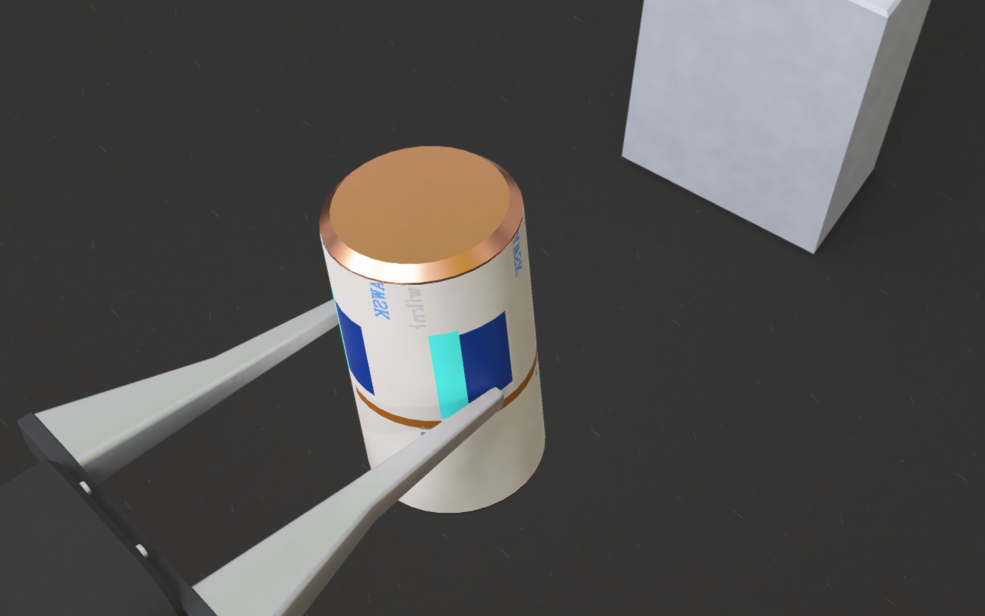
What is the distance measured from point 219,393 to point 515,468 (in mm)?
107

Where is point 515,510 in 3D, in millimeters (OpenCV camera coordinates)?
(22, 191, 1478)

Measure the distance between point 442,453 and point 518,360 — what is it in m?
0.044

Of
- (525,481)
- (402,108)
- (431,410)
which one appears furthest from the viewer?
(402,108)

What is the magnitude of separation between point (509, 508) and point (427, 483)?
0.938 m

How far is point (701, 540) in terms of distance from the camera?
1.466 meters

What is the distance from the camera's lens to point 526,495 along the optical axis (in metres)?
1.488

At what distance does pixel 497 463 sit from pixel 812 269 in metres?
1.161

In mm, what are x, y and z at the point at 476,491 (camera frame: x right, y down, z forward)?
(-6, 65, 554)

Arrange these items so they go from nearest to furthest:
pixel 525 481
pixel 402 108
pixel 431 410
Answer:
1. pixel 431 410
2. pixel 525 481
3. pixel 402 108

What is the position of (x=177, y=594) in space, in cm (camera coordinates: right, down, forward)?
(-9.4, 8.5, 46.7)

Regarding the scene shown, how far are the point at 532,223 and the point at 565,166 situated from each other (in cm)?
9.0

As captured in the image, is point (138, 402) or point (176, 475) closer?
point (138, 402)

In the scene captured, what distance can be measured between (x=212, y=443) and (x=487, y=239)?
1069 millimetres

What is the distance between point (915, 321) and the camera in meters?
1.621

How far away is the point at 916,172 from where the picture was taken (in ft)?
5.709

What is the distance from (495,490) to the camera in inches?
21.95

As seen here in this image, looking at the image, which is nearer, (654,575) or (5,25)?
(654,575)

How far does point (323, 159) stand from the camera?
5.666 ft

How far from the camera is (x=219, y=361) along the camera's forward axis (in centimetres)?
53.9

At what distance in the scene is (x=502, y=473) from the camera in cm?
55.4

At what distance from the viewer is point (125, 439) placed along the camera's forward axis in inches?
20.33

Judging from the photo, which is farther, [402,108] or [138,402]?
[402,108]
